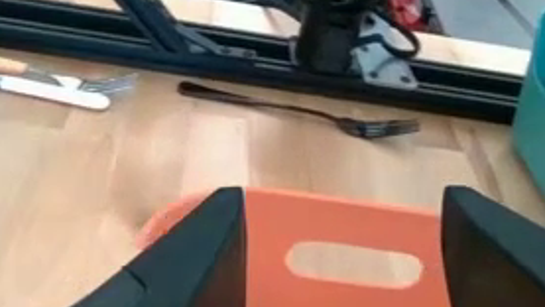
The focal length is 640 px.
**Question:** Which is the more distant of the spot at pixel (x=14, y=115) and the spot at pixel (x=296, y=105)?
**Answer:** spot at pixel (x=296, y=105)

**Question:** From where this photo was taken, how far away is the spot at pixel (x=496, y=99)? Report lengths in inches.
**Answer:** 23.4

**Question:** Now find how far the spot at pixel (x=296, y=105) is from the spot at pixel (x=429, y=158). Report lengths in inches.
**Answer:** 4.8

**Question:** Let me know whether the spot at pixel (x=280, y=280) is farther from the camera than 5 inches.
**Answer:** Yes.

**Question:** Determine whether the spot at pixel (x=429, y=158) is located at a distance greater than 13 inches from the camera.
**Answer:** Yes.

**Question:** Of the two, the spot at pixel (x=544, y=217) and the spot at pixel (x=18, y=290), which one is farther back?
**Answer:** spot at pixel (x=544, y=217)

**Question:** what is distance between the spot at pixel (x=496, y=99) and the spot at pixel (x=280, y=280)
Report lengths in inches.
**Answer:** 15.4

